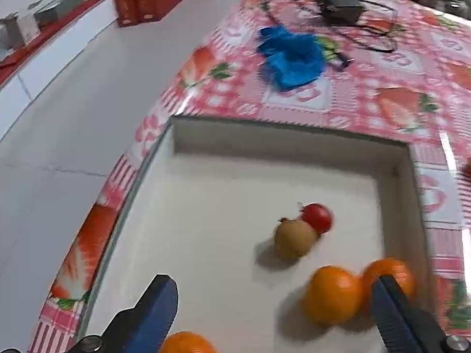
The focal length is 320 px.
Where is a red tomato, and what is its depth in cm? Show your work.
Pixel: (317, 217)
Endpoints: (305, 205), (330, 228)
Apparent size = sqrt((330 - 305)**2 + (228 - 205)**2) = 34 px
True size ~ 2.4 cm
Distance = focal length * true size / apparent size = 320 * 2.4 / 34 = 22.6 cm
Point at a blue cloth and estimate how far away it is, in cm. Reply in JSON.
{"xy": [291, 61], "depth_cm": 36.2}
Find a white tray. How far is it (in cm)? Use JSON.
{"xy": [230, 141], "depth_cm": 26.9}
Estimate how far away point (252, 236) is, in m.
0.23
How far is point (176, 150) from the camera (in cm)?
27.5
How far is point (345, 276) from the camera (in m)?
0.18
